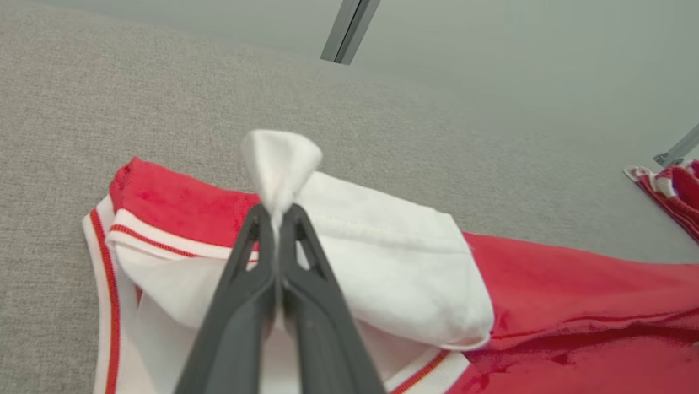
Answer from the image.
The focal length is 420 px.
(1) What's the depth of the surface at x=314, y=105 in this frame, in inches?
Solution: 13
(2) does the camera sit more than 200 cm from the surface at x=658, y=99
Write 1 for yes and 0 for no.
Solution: 0
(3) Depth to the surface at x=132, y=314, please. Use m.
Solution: 0.16
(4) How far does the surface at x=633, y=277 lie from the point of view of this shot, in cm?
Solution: 28
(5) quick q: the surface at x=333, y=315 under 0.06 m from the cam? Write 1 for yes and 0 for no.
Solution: 0
